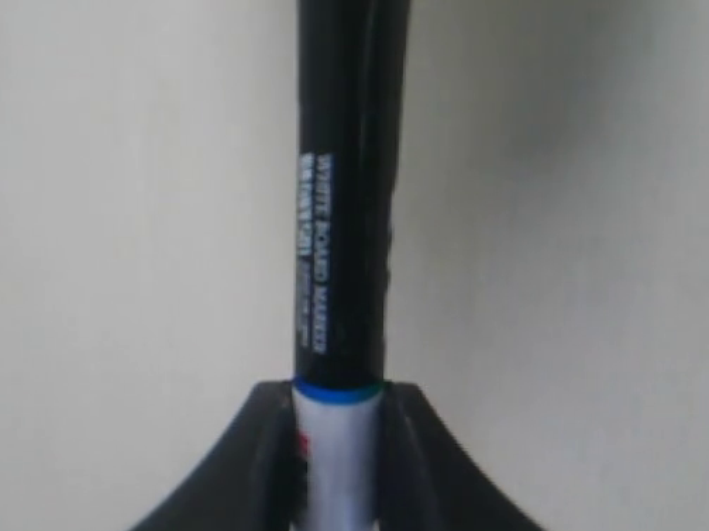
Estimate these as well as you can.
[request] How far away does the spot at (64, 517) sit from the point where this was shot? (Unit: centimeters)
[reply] Approximately 23.7 centimeters
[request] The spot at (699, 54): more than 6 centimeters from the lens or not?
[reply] Yes
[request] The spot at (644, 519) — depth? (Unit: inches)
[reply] Approximately 5.8 inches
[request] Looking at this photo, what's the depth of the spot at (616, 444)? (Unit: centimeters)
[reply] Approximately 14.6 centimeters
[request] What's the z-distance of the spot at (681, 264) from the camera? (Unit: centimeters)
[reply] Approximately 13.1 centimeters
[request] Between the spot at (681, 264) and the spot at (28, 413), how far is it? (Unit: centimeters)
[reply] Approximately 20.2 centimeters
